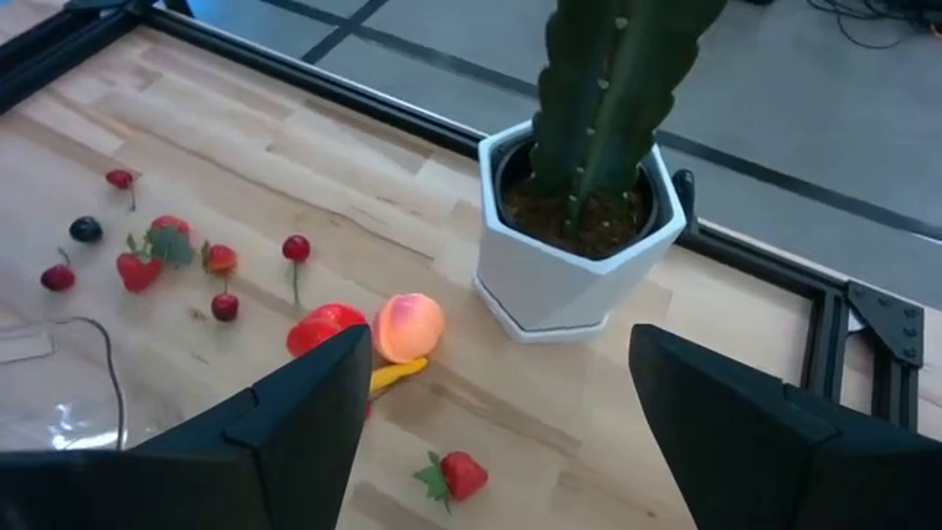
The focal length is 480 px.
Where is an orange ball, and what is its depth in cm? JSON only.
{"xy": [409, 317], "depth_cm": 37.4}
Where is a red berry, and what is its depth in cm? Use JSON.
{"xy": [224, 304], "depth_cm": 40.0}
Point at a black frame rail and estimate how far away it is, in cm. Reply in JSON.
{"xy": [93, 22], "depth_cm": 60.3}
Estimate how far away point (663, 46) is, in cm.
21.1
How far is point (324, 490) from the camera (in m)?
0.079
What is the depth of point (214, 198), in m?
0.481
